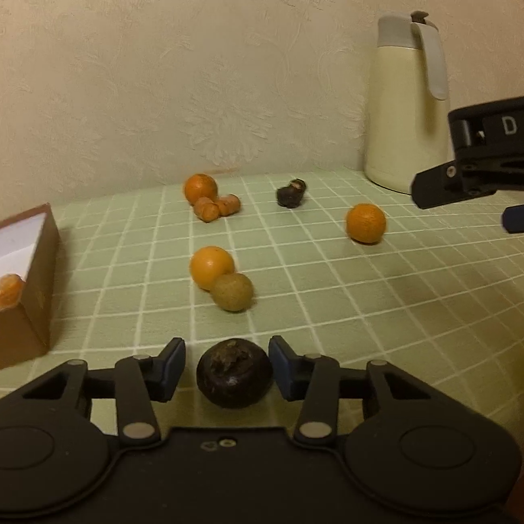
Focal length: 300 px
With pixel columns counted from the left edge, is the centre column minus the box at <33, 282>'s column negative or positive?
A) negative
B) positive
B)
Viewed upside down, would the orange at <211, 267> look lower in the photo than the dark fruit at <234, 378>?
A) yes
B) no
A)
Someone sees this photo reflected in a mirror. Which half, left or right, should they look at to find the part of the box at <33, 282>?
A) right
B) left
A)
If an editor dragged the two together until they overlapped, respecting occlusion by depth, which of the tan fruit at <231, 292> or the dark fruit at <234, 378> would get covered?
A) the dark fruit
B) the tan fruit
B)
